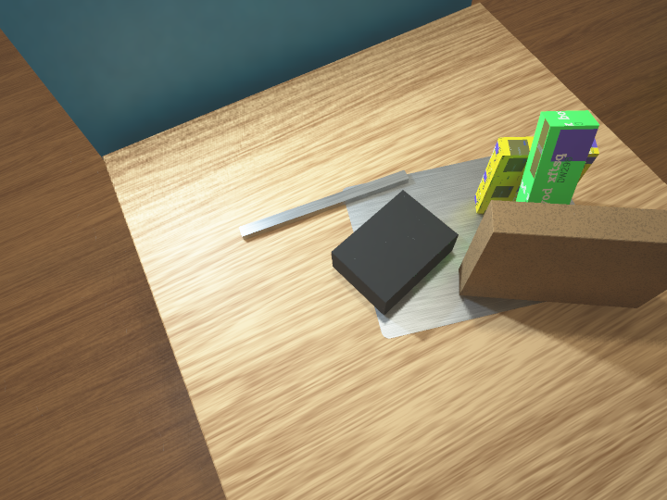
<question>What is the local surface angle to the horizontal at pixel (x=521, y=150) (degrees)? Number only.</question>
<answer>2</answer>
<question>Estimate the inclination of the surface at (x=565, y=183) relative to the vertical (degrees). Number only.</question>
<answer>21</answer>
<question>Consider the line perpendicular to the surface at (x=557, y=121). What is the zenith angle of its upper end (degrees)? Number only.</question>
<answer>19</answer>
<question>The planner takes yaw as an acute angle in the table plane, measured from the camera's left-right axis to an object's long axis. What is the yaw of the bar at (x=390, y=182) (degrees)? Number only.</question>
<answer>21</answer>
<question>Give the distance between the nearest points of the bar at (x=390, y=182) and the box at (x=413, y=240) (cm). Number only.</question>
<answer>4.0</answer>
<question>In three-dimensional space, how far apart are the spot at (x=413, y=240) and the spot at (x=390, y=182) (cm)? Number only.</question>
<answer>13.8</answer>
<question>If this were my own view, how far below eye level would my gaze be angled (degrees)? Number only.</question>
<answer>64</answer>
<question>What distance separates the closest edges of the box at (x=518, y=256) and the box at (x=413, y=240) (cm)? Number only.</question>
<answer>2.7</answer>
